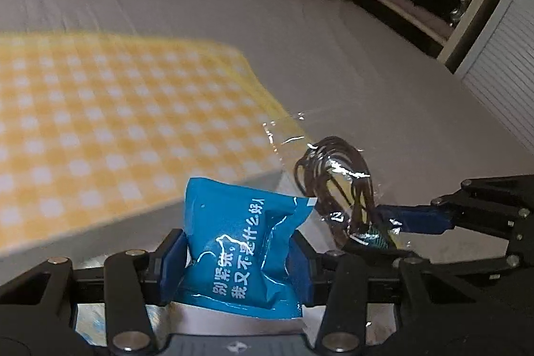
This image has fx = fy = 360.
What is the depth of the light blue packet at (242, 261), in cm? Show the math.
Real size ≈ 5.4 cm
Edge pixels: (236, 314), (251, 188)
Size in the image = √((251 − 236)² + (314 − 188)²) = 127 px
Depth = focal length × real size / size in the image = 360 × 5.4 / 127 = 15.3 cm
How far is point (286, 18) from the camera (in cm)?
88.8
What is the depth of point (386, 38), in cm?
111.8
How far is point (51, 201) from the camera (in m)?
0.281
